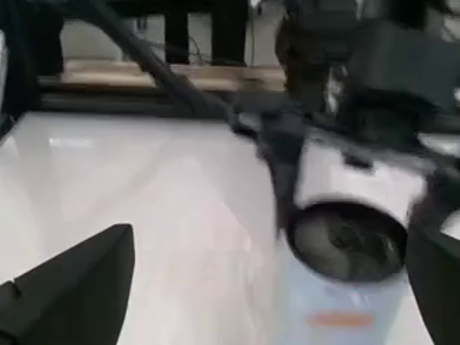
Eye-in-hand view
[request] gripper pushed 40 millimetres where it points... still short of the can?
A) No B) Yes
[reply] B)
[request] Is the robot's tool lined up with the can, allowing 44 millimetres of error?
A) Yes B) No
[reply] B)
